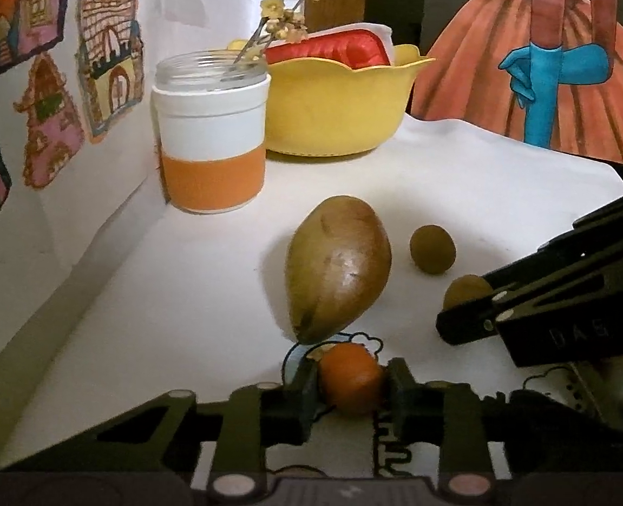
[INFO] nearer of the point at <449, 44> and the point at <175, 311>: the point at <175, 311>
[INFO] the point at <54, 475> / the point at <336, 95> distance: 30 cm
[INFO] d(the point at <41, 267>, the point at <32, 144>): 5 cm
